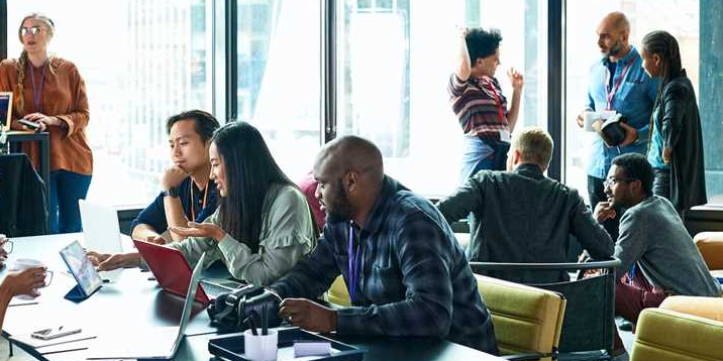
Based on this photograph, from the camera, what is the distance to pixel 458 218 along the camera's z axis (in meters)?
5.46

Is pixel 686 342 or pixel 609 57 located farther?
pixel 609 57

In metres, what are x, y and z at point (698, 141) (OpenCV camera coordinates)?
(1.95, -0.22, 7.26)

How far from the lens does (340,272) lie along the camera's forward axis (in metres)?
3.89

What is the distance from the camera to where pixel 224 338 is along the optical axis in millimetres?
3165

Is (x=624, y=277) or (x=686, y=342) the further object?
(x=624, y=277)

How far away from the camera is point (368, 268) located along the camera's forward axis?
145 inches

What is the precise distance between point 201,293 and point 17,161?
9.72 ft

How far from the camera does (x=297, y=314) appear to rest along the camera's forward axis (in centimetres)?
329

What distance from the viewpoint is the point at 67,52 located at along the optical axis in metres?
8.53

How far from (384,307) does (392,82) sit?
6.00 meters

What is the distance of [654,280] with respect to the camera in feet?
18.2

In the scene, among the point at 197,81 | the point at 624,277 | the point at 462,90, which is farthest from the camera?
the point at 197,81

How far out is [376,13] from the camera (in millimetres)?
9202

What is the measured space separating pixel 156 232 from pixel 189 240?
50cm

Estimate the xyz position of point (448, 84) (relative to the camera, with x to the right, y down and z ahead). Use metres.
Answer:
(0.55, -0.61, 7.83)

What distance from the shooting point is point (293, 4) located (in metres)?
9.17

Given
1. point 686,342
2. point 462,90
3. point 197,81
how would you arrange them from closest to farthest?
point 686,342 < point 462,90 < point 197,81

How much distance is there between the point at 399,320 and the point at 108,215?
5.50 ft

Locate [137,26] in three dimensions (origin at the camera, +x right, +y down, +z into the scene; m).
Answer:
(-1.61, -1.11, 8.83)

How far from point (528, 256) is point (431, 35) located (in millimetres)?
4059

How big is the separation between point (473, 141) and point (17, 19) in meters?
3.15

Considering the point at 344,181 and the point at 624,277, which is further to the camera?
the point at 624,277
